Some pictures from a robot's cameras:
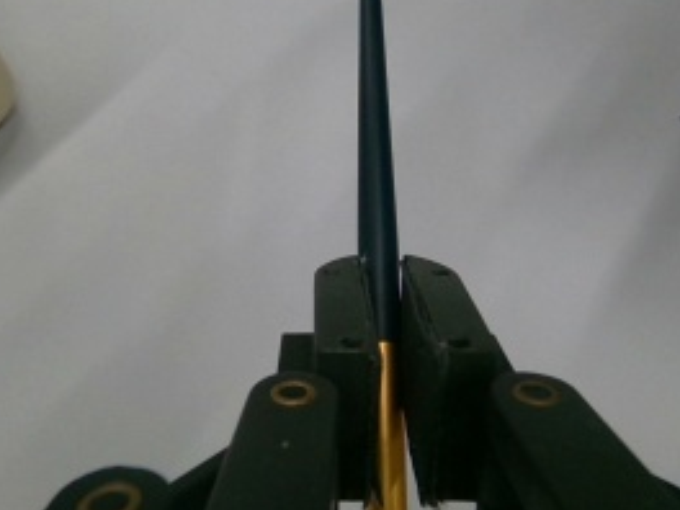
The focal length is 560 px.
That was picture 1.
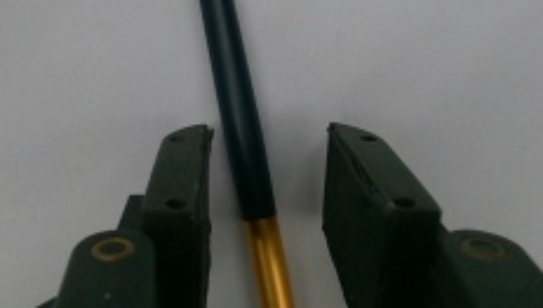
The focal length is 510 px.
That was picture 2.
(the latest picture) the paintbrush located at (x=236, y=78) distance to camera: 109 millimeters.
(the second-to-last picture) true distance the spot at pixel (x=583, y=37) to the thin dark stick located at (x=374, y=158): 178 millimeters.
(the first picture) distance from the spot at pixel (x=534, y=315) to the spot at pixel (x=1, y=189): 195 millimeters.
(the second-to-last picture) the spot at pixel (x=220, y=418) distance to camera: 170 millimeters.
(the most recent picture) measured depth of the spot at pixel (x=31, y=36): 108 millimeters.
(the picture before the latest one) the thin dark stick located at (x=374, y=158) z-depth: 101 millimeters.
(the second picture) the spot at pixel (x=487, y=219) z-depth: 119 millimeters.
